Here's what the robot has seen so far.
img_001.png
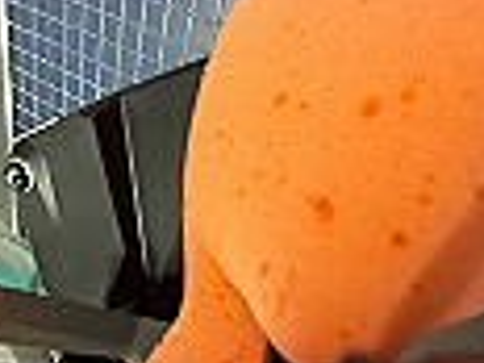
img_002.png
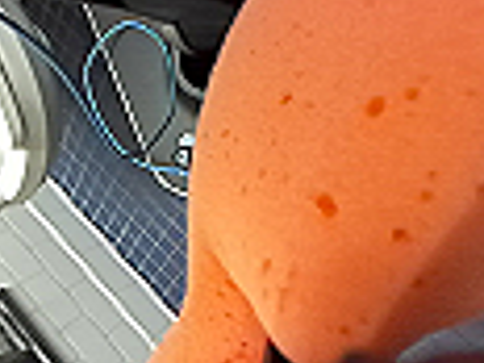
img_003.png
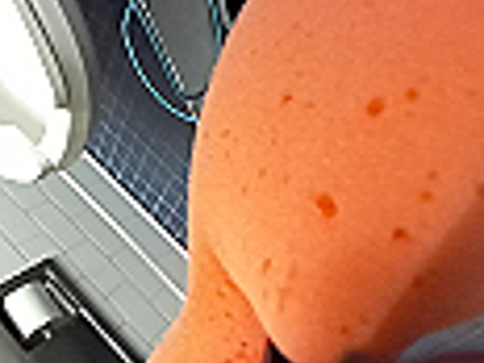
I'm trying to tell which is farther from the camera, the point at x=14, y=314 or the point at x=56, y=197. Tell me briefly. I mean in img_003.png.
Looks like the point at x=56, y=197.
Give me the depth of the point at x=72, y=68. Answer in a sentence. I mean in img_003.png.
I'd estimate 48.3 centimetres.
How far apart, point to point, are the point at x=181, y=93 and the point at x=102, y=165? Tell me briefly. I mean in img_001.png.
Somewhere around 13.7 centimetres.
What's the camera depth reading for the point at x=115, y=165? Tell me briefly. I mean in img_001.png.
Around 46.6 centimetres.
